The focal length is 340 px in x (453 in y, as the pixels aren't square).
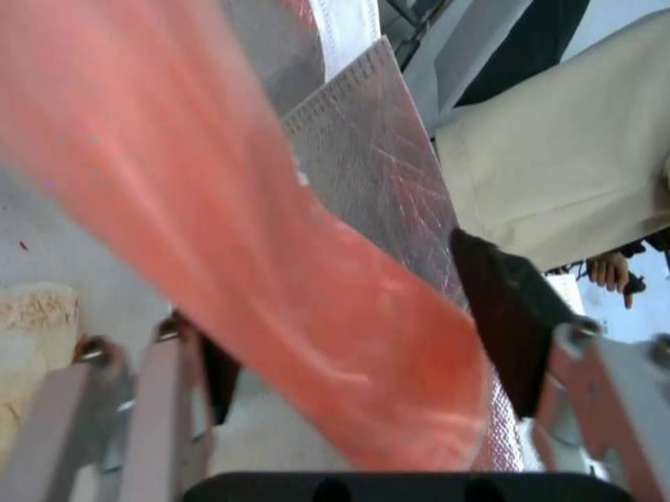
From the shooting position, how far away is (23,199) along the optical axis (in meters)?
0.224

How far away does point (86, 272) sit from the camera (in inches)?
9.52

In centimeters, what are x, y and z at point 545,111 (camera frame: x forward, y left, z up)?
(69.0, -43.3, 21.8)

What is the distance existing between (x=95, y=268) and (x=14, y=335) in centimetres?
5.7

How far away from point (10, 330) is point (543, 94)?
0.853 metres

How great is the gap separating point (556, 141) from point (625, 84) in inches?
4.93

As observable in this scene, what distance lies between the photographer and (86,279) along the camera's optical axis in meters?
0.241

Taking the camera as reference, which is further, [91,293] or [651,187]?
[651,187]

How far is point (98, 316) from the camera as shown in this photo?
24.2cm

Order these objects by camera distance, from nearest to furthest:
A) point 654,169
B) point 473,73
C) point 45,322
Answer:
1. point 45,322
2. point 654,169
3. point 473,73

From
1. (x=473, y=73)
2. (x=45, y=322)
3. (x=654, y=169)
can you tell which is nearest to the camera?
(x=45, y=322)

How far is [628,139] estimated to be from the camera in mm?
606

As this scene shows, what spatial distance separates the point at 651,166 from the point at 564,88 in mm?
187

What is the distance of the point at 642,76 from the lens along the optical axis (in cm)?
59.7

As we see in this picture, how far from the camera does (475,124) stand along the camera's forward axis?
2.523 feet

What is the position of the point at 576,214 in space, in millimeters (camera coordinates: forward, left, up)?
(665, -480, 56)

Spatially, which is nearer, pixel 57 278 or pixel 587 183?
pixel 57 278

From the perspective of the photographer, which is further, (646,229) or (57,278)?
(646,229)

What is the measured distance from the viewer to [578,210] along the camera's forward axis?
2.173 ft

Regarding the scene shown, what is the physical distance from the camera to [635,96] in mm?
594

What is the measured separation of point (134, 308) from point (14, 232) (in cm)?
8.2

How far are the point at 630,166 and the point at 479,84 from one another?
80.6 centimetres

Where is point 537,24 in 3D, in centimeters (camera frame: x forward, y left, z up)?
(116.5, -70.3, 60.0)
